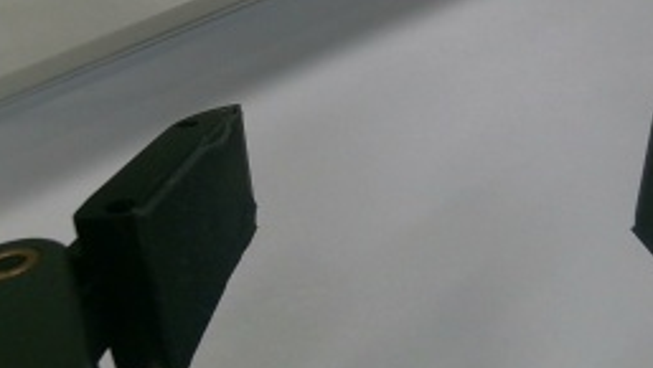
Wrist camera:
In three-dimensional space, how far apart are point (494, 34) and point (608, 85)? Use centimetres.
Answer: Straight line: 5.4 cm.
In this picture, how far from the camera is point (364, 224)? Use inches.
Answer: The camera is 7.5 in from point (364, 224).
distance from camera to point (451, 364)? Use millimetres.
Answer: 165 mm or so.
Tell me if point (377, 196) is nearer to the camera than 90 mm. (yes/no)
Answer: no
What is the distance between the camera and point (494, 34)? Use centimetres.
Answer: 23.3 cm, roughly.
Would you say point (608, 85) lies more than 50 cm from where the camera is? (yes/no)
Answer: no
